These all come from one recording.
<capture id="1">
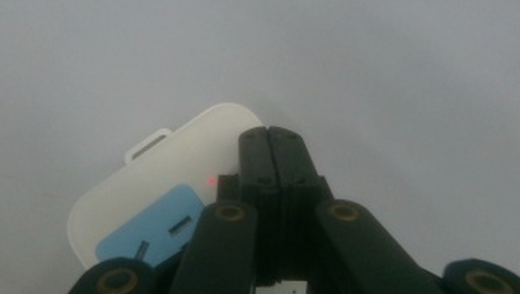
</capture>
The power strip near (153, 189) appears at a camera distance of 109 mm.
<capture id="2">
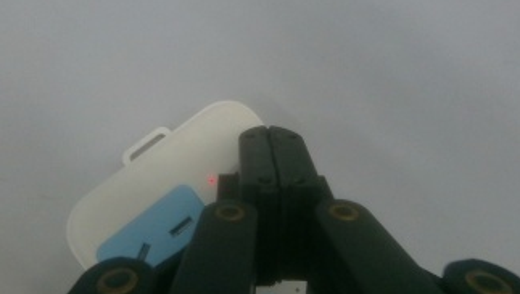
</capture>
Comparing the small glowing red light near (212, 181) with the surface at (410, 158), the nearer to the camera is the small glowing red light near (212, 181).
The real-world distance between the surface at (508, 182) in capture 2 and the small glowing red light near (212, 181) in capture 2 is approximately 133 mm.
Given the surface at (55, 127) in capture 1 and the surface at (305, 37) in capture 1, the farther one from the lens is the surface at (305, 37) in capture 1.
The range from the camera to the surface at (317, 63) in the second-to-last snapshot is 157 mm.
